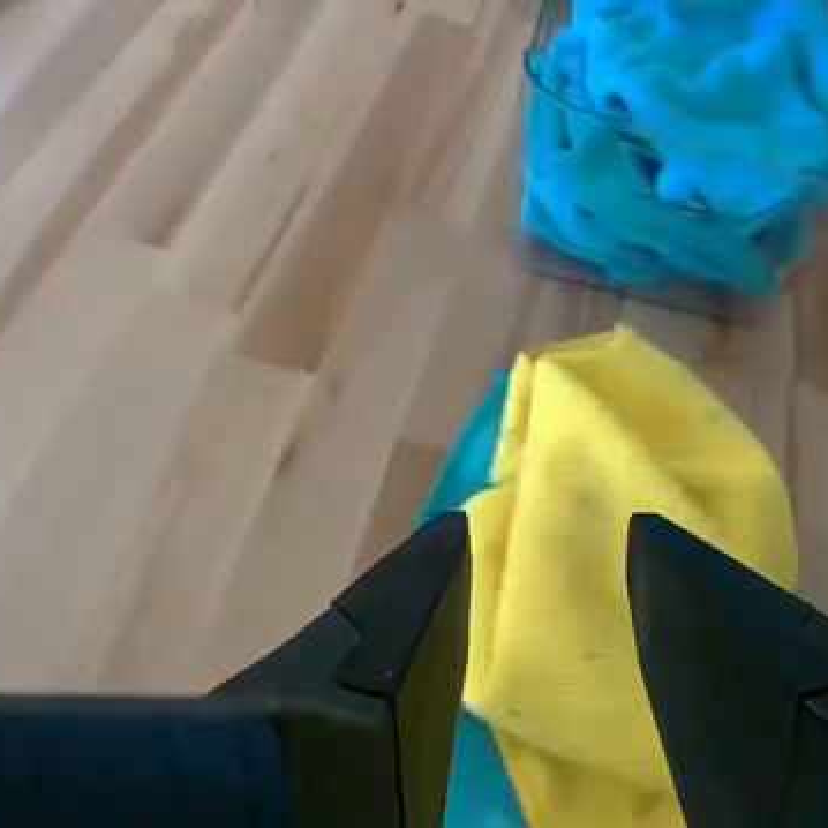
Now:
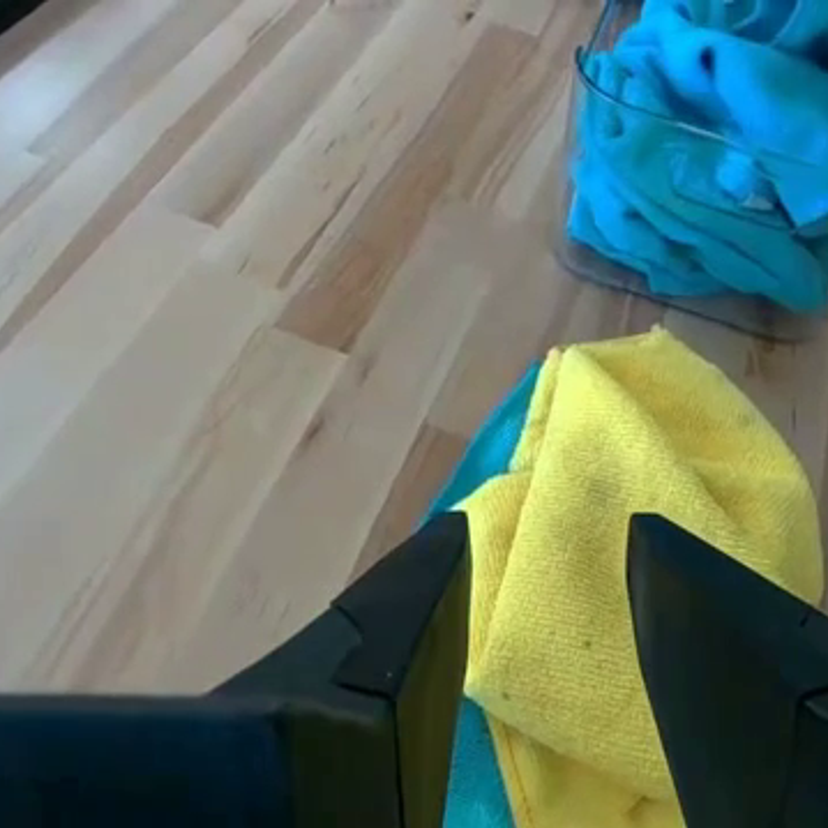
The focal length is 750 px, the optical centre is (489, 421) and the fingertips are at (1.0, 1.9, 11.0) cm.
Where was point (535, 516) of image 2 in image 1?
[525, 531]
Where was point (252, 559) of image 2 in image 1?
[242, 594]
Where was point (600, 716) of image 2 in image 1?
[604, 719]
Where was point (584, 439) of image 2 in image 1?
[564, 447]
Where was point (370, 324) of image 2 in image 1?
[334, 340]
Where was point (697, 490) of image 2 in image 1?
[676, 488]
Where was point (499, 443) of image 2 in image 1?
[477, 452]
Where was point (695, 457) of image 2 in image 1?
[670, 457]
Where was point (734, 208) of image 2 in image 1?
[685, 205]
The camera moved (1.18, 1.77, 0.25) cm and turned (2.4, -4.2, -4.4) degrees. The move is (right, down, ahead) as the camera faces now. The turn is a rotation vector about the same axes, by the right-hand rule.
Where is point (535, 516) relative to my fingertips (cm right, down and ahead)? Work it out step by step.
In image 1: (525, 531)
Lens distortion: small
Without the rotation = (525, 531) rotated by (-2.4, 4.2, 4.4) degrees = (571, 569)
Parallax in y = 569 - 516 = 53 px
Pixels from centre = 569 - 421 = 148 px
Depth = (focal length × move down - pixels from centre × move ahead) / parallax = (750 × 1.77 - 148 × 0.25) / 53 = (1327.5 - 37) / 53 = 1290.5 / 53 = 24.3 cm
Right of the camera = (x - centre x) × depth / focal length = (535 - 489) × 24.3 / 750 = 1.5 cm
Down from the camera = (y - centre y) × depth / focal length = (516 - 421) × 24.3 / 750 = 3.1 cm
Offset = (right, down, depth) - fingertips = (1.5, 3.1, 24.3) - (1.0, 1.9, 11.0) = (0.5, 1.2, 13.3) cm
Would the fingertips close on that exact spot? no
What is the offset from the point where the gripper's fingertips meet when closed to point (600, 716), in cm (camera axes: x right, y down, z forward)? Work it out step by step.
In image 1: (604, 719)
Lens distortion: small
Without the rotation = (604, 719) rotated by (-2.4, 4.2, 4.4) degrees = (638, 771)
Parallax in y = 771 - 716 = 55 px
Pixels from centre = 771 - 421 = 350 px
Depth = (focal length × move down - pixels from centre × move ahead) / parallax = (750 × 1.77 - 350 × 0.25) / 55 = (1327.5 - 87.5) / 55 = 1240 / 55 = 22.5 cm
Right of the camera = (x - centre x) × depth / focal length = (600 - 489) × 22.5 / 750 = 3.3 cm
Down from the camera = (y - centre y) × depth / focal length = (716 - 421) × 22.5 / 750 = 8.8 cm
Offset = (right, down, depth) - fingertips = (3.3, 8.8, 22.5) - (1.0, 1.9, 11.0) = (2.3, 6.9, 11.5) cm
Would the fingertips close on that exact spot? no
